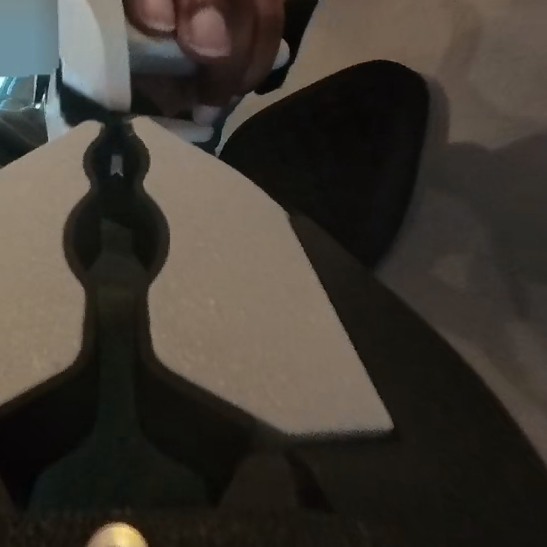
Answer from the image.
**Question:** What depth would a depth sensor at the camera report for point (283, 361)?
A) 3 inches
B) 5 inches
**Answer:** A)

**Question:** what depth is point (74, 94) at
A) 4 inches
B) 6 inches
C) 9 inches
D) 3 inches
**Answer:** B)

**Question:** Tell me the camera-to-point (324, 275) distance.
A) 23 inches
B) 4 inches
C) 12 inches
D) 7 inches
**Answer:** B)

